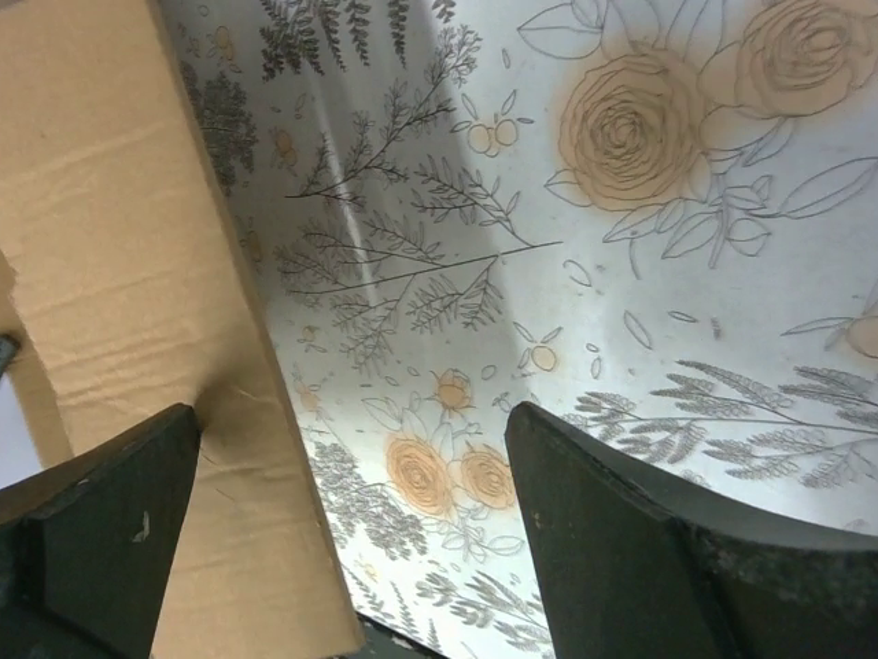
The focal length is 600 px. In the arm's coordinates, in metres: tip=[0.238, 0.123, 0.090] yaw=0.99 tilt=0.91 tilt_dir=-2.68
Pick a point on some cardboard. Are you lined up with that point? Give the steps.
Cardboard: pixel (44, 147)
Spot straight below the gripper: (540, 313)
Offset right in the image ~ -0.063 m
Offset up in the image ~ 0.061 m
Image right, in the arm's axes = (cos(yaw), sin(yaw)) = (cos(0.99), sin(0.99)) = (0.549, 0.836)
Image up, in the arm's axes = (-sin(yaw), cos(yaw)) = (-0.836, 0.549)
Move = offset right * image right + offset up * image up = -0.063 * (0.549, 0.836) + 0.061 * (-0.836, 0.549) = (-0.086, -0.019) m
Target = tip + move = (0.238, 0.123) + (-0.086, -0.019) = (0.152, 0.104) m
Length of the move = sqrt((-0.086)**2 + (-0.019)**2) = 0.088 m
Lined up (within 0.02 m)? 0.088 >= 0.02, so no
